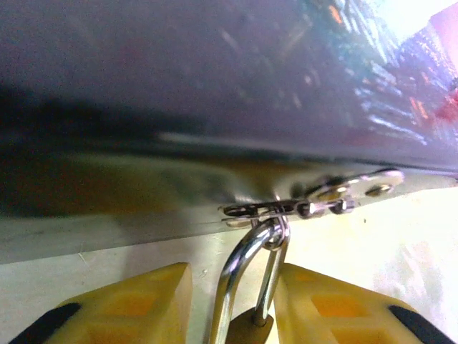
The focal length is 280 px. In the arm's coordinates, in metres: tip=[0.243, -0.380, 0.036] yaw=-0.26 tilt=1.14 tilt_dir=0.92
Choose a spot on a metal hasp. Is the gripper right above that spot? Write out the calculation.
Metal hasp: at (269, 234)
Going straight down, the gripper lands at: (197, 267)
Gap right in the picture ~ -0.019 m, after correcting for the viewing angle (in raw pixels, the point is right of the landing spot)
Gap up in the picture ~ -0.003 m
Picture right, in the arm's axes = (cos(yaw), sin(yaw)) = (cos(-0.26), sin(-0.26)) = (0.966, -0.257)
Picture up, in the arm's axes = (-sin(yaw), cos(yaw)) = (0.257, 0.966)
Move = gap right * picture right + gap up * picture up = -0.019 * (0.966, -0.257) + (-0.003) * (0.257, 0.966) = (-0.019, 0.002) m
New position = tip + move = (0.243, -0.380) + (-0.019, 0.002) = (0.224, -0.378) m
Distance to move = sqrt((-0.019)**2 + 0.002**2) = 0.019 m
Lined up (within 0.02 m)? 0.019 < 0.02, so yes
